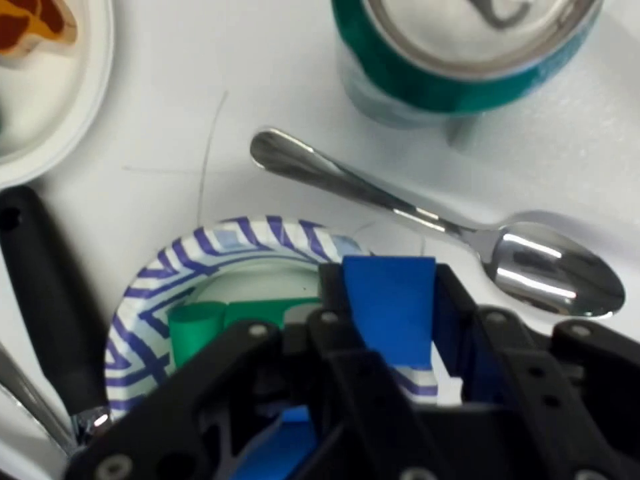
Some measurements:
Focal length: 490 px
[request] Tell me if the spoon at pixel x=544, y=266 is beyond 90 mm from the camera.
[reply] Yes.
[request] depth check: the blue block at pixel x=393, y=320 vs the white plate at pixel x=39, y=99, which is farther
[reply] The white plate.
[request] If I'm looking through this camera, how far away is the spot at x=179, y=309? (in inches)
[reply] 8.9 in.
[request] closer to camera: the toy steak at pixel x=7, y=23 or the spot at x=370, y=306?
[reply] The spot at x=370, y=306.
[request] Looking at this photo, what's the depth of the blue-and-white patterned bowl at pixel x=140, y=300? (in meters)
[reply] 0.200 m.
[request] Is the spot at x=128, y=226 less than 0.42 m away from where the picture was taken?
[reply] Yes.
